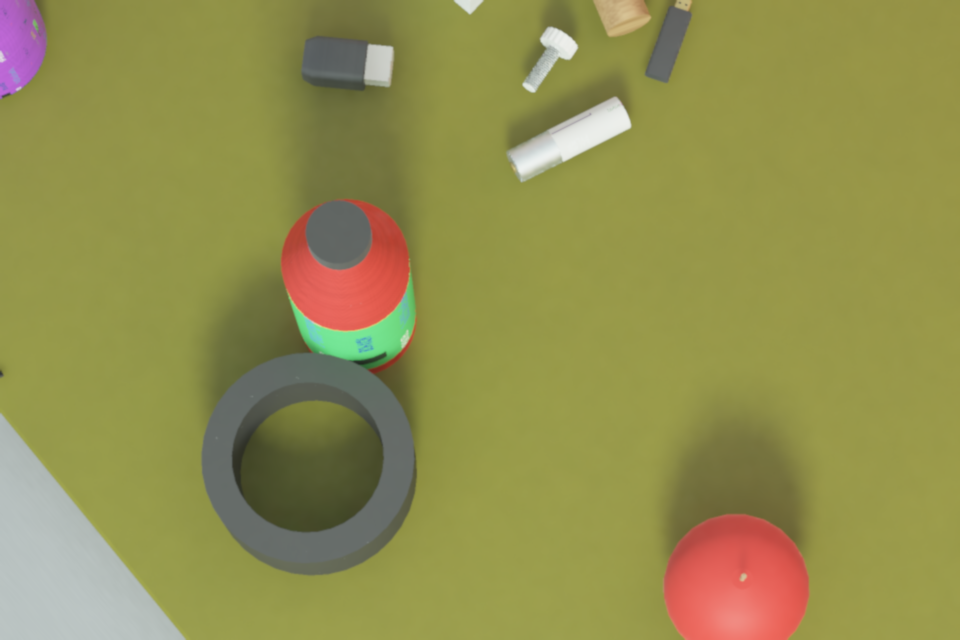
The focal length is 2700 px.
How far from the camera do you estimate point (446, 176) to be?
56.14 inches

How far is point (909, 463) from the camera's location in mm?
1391

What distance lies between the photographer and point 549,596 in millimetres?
1377

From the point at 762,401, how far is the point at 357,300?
247 millimetres

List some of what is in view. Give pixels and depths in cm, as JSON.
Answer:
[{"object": "battery", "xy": [568, 139], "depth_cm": 141.1}, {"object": "bottle", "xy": [350, 283], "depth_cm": 125.8}]

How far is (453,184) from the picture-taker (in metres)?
1.425

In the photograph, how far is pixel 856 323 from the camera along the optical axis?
140.7 cm

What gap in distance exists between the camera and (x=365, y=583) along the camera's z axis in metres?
1.379

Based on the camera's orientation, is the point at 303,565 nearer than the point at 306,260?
No

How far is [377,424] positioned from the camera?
53.07 inches

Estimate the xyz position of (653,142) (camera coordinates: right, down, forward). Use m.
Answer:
(0.092, -0.094, 1.429)

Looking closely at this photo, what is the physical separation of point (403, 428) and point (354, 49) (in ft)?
0.695

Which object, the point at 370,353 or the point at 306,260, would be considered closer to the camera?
the point at 306,260

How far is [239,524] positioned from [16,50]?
0.896 feet

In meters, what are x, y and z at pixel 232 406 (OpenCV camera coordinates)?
(-0.124, 0.043, 1.351)

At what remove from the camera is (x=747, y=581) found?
51.61 inches

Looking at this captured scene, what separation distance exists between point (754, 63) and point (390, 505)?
0.314 m

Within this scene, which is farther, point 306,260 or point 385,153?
point 385,153
